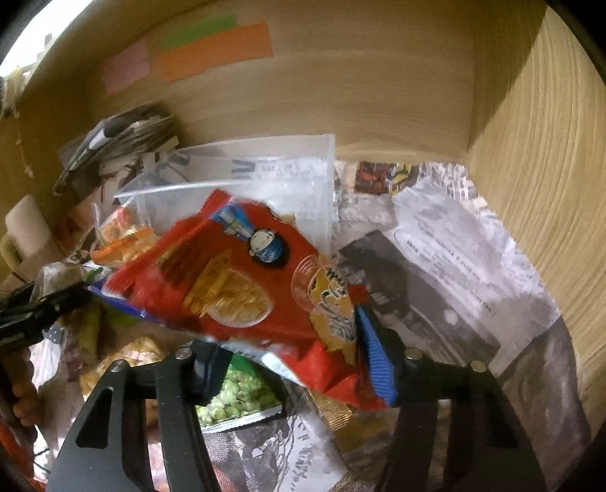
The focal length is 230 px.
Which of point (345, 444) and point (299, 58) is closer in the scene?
point (345, 444)

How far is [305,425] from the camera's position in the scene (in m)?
0.102

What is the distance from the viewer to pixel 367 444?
0.087 metres

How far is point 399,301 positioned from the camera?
166mm

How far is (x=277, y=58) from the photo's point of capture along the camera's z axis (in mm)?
258

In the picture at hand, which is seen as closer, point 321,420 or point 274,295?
point 274,295

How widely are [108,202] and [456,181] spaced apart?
0.566 metres

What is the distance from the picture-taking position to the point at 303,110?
31.3 cm

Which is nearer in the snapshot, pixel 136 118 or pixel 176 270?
pixel 176 270

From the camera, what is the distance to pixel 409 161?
12.79 inches

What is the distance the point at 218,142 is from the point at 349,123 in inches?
8.21

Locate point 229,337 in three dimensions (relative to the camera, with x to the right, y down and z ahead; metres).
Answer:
(-0.021, 0.027, 0.067)

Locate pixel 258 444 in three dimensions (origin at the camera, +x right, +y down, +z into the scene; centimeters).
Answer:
(-2.1, 10.7, 9.5)

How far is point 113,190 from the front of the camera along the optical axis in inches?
11.23

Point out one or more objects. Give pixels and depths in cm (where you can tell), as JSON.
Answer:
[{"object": "green pea packet", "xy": [235, 397], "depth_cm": 10.1}, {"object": "red snack packet", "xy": [242, 280], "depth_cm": 7.8}, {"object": "wooden side wall", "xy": [548, 189]}]

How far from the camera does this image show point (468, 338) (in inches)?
5.05

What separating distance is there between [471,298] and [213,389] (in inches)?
7.80

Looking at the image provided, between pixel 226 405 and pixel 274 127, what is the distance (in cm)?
36.9
